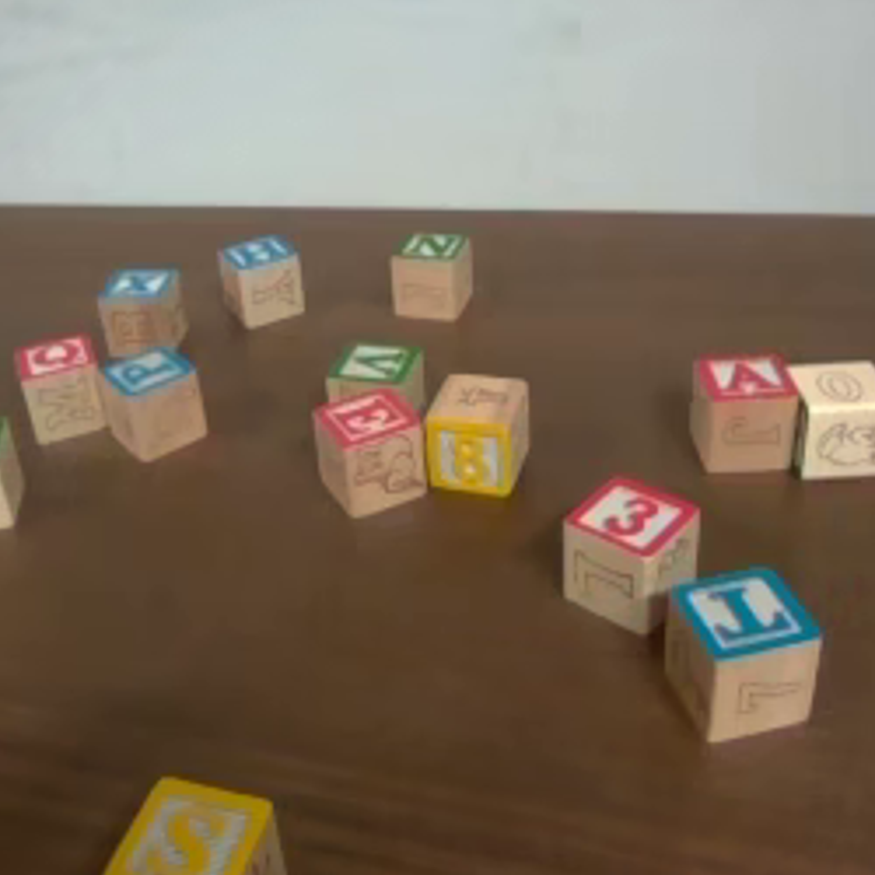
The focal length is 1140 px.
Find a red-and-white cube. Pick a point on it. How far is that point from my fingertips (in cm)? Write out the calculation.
Where the fingertips would meet: at (344, 774), depth ≈ 9.5 cm
Red-and-white cube: at (631, 530), depth ≈ 33.6 cm
Ahead = object depth − fingertip depth = 33.6 − 9.5 = 24.1 cm
Right of the fingertips ≈ 8.4 cm
Down from the fingertips ≈ 1.6 cm
Straight-line distance = √(ahead² + right² + down²) = √(24.1² + 8.4² + 1.6²) = 25.6 cm
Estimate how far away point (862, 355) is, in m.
0.47
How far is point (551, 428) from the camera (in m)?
0.44
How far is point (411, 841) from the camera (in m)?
0.29
